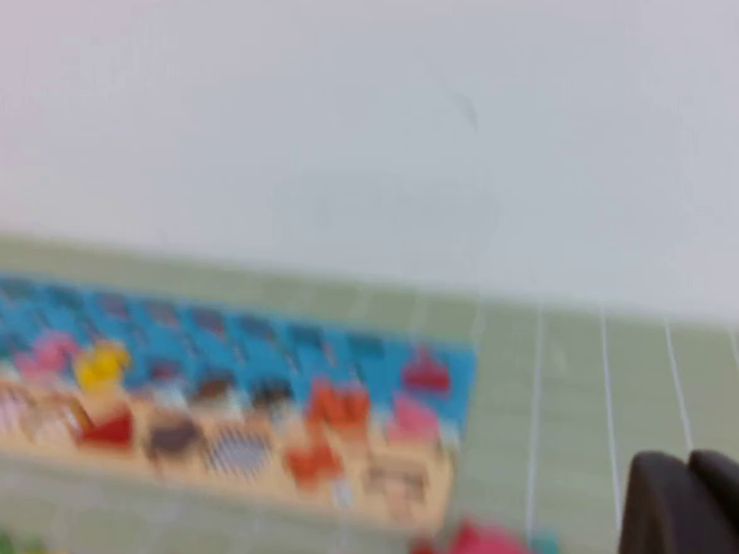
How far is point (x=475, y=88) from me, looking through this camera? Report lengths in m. Approximately 0.587 m
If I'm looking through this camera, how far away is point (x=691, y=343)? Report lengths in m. Approximately 0.603 m
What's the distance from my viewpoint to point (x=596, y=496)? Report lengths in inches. Approximately 17.5 in
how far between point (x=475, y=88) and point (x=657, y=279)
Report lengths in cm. Approximately 22.0 cm
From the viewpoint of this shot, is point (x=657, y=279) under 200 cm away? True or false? True
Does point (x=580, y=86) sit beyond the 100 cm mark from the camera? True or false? False
